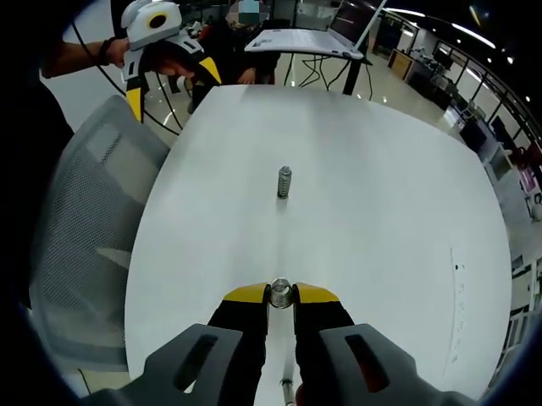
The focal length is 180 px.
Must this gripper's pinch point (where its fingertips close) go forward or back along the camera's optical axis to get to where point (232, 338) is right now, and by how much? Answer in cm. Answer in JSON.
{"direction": "back", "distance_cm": 7.4}

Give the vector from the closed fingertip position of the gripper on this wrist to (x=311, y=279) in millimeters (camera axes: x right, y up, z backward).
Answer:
(37, -28, -81)

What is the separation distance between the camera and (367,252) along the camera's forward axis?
0.223 m

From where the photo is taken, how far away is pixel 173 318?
170mm

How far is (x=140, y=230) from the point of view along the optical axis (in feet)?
0.724

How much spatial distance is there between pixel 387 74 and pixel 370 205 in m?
4.999

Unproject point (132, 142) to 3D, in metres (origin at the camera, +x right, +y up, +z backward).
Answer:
(-0.260, 0.115, -0.227)

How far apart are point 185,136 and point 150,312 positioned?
1.068 ft

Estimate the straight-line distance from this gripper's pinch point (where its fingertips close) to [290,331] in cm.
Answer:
10.1

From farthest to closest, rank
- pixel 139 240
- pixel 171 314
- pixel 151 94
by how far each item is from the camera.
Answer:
pixel 151 94 > pixel 139 240 > pixel 171 314

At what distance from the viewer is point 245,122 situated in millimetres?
334

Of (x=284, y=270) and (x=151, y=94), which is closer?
(x=284, y=270)

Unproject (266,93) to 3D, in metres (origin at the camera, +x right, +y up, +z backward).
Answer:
(-0.030, 0.293, -0.396)

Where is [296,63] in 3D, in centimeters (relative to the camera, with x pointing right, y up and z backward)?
(33.3, 253.4, -239.9)

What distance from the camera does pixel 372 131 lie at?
34.9 centimetres

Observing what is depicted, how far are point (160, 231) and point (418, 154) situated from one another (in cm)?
56.4

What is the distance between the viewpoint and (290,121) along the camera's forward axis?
0.340 meters

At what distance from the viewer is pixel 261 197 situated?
25.5 centimetres

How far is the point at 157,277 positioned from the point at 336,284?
0.790 ft

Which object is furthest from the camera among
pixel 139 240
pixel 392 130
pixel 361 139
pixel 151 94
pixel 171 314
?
pixel 151 94

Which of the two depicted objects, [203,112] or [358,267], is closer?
[358,267]

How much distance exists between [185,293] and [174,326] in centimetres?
5.2

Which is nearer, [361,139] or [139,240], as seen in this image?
[139,240]

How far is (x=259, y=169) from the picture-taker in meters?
0.278

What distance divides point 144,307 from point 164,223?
13.2 cm

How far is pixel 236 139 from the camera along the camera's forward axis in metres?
0.308

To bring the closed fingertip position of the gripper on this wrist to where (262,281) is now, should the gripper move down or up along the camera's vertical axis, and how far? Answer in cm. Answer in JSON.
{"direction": "down", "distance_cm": 2.8}
